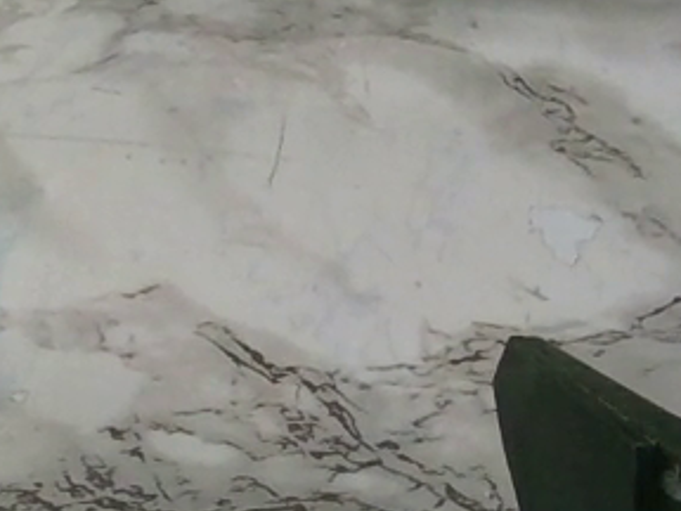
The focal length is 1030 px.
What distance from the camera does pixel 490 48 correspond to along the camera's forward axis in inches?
10.64

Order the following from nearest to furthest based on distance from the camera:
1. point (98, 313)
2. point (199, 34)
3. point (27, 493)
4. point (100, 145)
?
point (27, 493) → point (98, 313) → point (100, 145) → point (199, 34)

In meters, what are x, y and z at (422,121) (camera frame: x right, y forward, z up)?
(0.019, 0.256, 0.033)

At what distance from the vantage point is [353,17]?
0.271m

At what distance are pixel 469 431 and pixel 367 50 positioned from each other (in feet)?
0.341

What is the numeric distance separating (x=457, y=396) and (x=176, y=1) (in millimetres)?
128

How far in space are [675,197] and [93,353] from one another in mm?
141

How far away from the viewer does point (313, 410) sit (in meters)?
0.213

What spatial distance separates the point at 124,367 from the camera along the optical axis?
0.213 metres

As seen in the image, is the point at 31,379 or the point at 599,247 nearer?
the point at 31,379

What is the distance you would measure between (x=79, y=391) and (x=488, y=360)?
0.087 m

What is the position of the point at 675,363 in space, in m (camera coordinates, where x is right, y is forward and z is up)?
(0.071, 0.228, -0.023)

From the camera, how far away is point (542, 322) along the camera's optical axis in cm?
23.0

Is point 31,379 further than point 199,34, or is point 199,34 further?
point 199,34

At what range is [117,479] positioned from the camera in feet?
0.659

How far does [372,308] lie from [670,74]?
0.351ft

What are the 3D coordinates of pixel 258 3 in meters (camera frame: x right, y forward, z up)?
(-0.022, 0.270, 0.067)

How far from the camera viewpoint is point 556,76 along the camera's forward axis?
0.877 ft

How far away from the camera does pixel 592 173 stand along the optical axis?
0.828 feet

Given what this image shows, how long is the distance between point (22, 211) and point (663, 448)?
167mm

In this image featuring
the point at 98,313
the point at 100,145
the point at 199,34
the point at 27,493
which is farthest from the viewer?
the point at 199,34

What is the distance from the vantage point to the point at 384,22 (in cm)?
27.1

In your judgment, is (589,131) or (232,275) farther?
(589,131)
